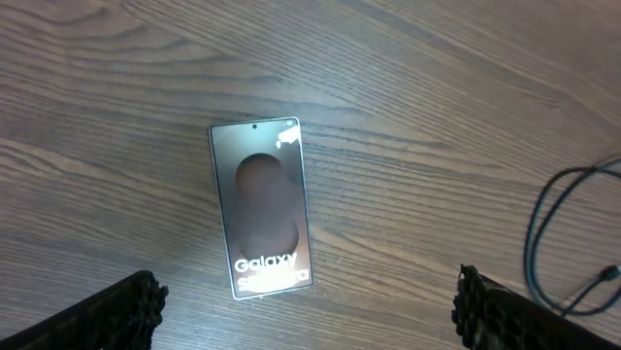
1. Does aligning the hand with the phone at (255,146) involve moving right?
No
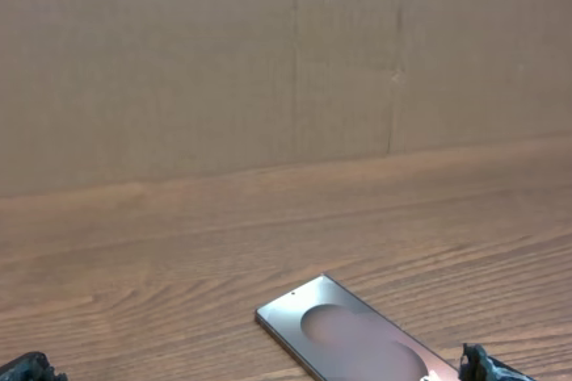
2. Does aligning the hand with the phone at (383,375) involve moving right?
Yes
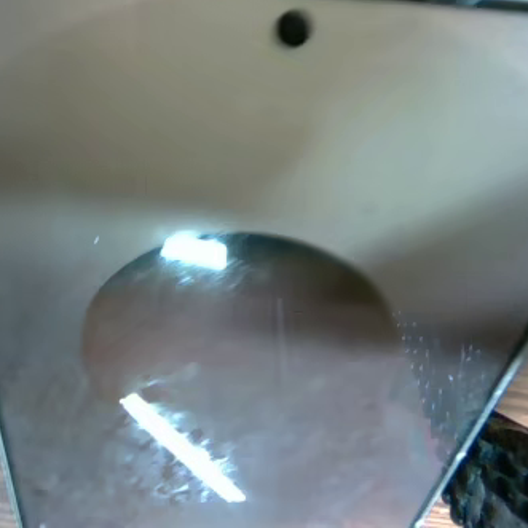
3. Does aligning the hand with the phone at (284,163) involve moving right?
Yes
